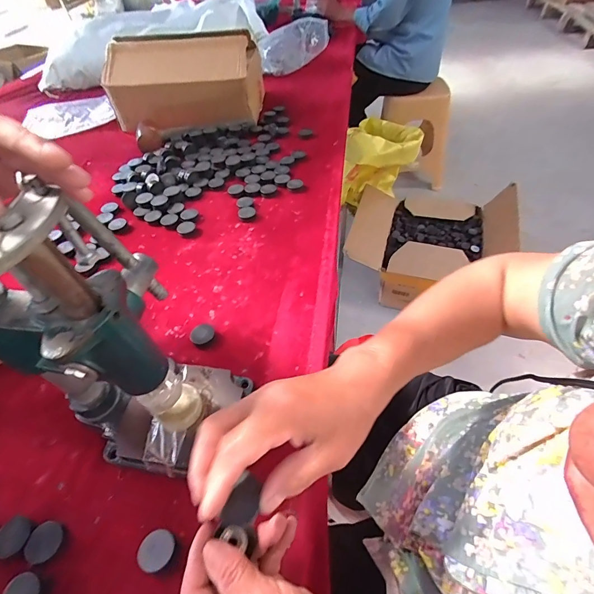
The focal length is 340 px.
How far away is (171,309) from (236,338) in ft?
0.396

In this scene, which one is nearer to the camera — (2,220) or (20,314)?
(2,220)

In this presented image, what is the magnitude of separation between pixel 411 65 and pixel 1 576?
1.912 m

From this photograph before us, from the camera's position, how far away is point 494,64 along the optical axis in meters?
2.178

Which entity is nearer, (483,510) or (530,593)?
(530,593)

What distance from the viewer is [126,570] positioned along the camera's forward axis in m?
0.319

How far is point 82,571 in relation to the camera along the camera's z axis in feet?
1.044

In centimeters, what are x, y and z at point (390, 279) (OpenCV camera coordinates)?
(33.7, -6.3, 123.6)

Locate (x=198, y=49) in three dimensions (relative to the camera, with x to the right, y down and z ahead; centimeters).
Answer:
(-23.5, -58.9, 81.9)

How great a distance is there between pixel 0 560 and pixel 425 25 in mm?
1794

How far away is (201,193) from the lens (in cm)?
69.9

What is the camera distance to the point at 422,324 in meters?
0.296

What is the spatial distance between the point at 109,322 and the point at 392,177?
146.5cm

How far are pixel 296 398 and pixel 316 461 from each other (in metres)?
0.042

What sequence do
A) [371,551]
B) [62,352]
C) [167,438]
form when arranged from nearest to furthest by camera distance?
[62,352], [167,438], [371,551]

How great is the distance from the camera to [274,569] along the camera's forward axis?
0.908 feet

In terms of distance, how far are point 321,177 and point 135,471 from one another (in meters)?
0.606

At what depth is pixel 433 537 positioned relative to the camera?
33.3 cm

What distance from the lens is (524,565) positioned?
23.4cm

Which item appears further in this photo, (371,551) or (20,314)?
(371,551)

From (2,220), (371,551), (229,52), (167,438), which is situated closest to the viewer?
(2,220)

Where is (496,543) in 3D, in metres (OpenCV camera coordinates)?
(0.149, 0.185, 0.257)

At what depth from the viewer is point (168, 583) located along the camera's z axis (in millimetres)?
310
